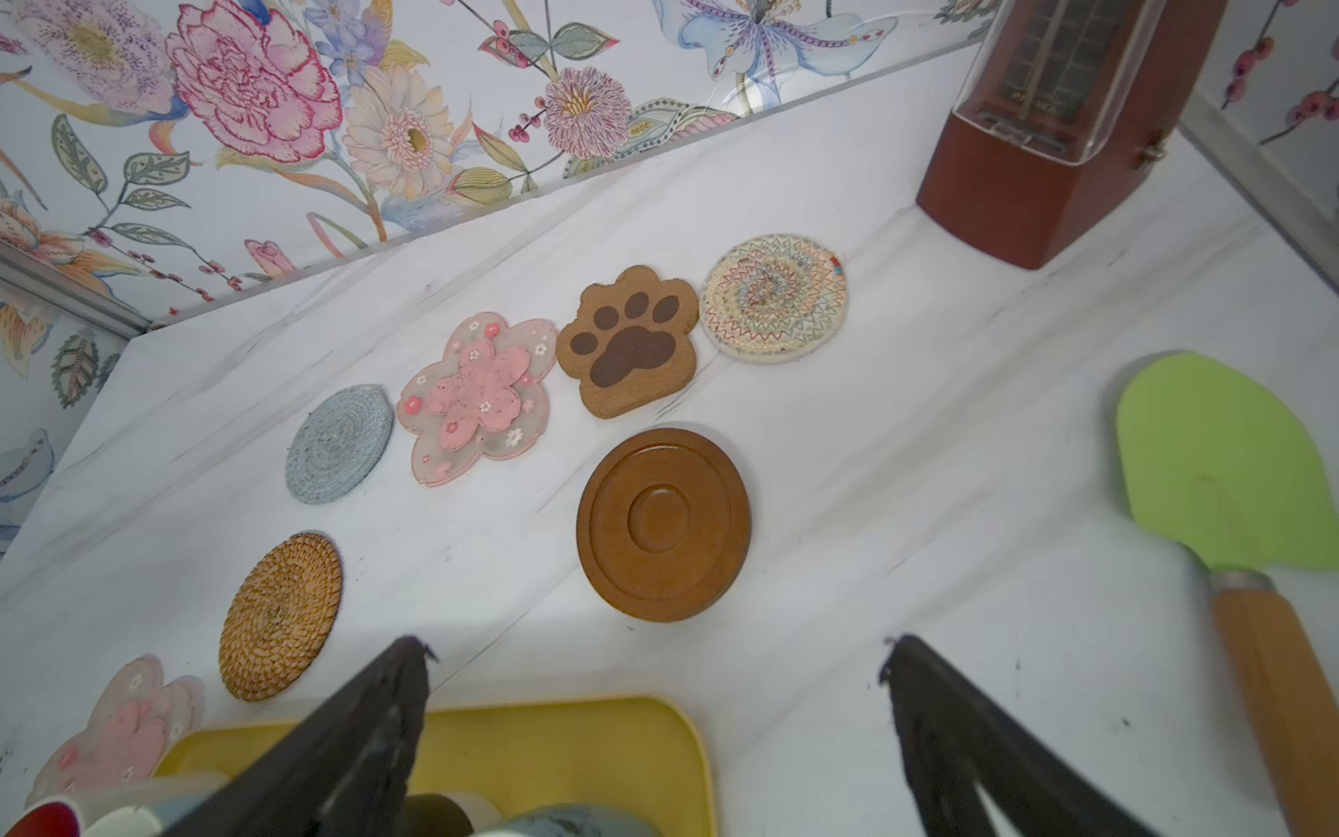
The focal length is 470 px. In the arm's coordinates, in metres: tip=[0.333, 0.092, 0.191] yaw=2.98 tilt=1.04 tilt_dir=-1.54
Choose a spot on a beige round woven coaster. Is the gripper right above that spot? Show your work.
Beige round woven coaster: pixel (286, 605)
Spot straight below the gripper: (756, 681)
Offset right in the picture ≈ -0.344 m
Offset up in the picture ≈ 0.051 m
Picture right, in the arm's axes = (cos(yaw), sin(yaw)) = (cos(2.98), sin(2.98)) = (-0.987, 0.161)
Picture up, in the arm's axes = (-sin(yaw), cos(yaw)) = (-0.161, -0.987)
Move = offset right × picture right + offset up × picture up = -0.344 × (-0.987, 0.161) + 0.051 × (-0.161, -0.987) = (0.331, -0.106) m
Goal = tip + move = (0.333, 0.092) + (0.331, -0.106) = (0.664, -0.014) m
Length of the move = √(0.331² + (-0.106)²) = 0.348 m
Lined up (within 0.02 m)? 0.348 ≥ 0.02, so no
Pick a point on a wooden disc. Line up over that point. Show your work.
Wooden disc: pixel (662, 515)
Spot straight below the gripper: (756, 681)
Offset right in the picture ≈ -0.046 m
Offset up in the picture ≈ 0.084 m
Picture right, in the arm's axes = (cos(yaw), sin(yaw)) = (cos(2.98), sin(2.98)) = (-0.987, 0.161)
Picture up, in the arm's axes = (-sin(yaw), cos(yaw)) = (-0.161, -0.987)
Move = offset right × picture right + offset up × picture up = -0.046 × (-0.987, 0.161) + 0.084 × (-0.161, -0.987) = (0.032, -0.090) m
Goal = tip + move = (0.333, 0.092) + (0.032, -0.090) = (0.365, 0.002) m
Length of the move = √(0.032² + (-0.090)²) = 0.096 m
Lined up before the move (within 0.02 m)? 0.096 ≥ 0.02, so no
